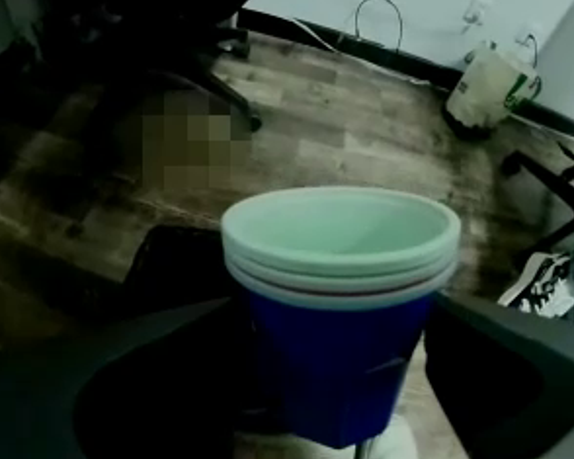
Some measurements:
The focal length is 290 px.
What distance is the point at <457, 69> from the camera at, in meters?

0.980

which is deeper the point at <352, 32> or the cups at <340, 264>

point at <352, 32>

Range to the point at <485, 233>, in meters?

0.767

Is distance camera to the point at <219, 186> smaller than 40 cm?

no

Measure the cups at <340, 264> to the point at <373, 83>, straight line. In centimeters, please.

113.6

